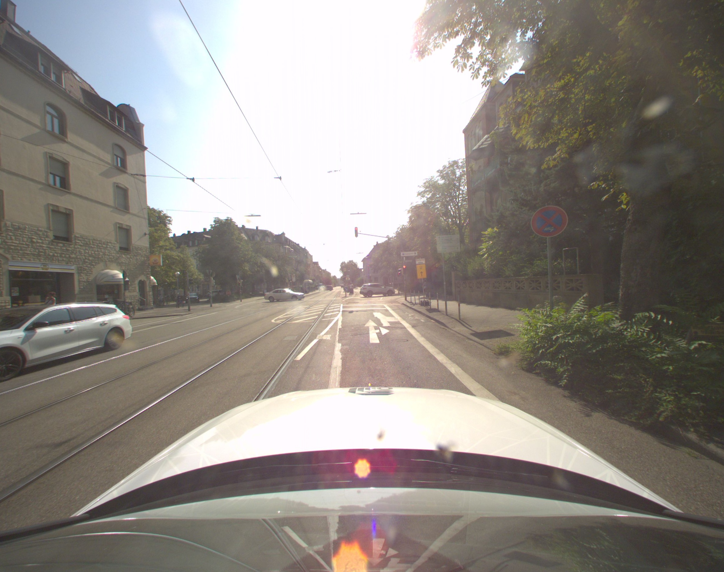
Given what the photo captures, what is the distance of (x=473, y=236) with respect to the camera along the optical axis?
2379 cm

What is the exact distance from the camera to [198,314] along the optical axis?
20552mm

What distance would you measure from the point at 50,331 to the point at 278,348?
5.13 meters

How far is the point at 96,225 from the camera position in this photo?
2047cm

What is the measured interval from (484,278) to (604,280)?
4.95 meters

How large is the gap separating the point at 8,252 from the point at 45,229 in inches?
98.6

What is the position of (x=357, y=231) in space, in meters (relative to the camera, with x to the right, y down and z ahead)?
(-0.82, -4.56, 23.45)

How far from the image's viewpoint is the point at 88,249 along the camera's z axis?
64.8ft

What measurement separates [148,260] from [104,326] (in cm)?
2247

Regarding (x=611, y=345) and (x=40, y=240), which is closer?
(x=611, y=345)

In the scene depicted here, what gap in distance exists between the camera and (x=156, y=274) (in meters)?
30.8

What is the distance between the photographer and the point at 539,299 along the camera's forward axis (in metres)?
10.7

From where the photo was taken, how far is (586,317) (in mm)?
4013

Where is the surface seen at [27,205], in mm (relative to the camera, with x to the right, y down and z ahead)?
(-20104, -4579, 16045)

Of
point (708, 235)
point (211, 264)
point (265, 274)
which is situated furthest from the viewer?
point (265, 274)

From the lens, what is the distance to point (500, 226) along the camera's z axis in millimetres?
10391

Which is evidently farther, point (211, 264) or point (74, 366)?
point (211, 264)

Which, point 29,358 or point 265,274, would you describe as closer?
point 29,358

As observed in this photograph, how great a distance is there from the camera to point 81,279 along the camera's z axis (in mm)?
19004

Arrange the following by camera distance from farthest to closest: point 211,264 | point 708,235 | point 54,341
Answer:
point 211,264
point 54,341
point 708,235

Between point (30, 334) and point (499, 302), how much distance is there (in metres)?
15.9

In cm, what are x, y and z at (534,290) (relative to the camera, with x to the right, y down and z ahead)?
(678, 23, 1097)

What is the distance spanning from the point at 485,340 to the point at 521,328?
83.7 inches
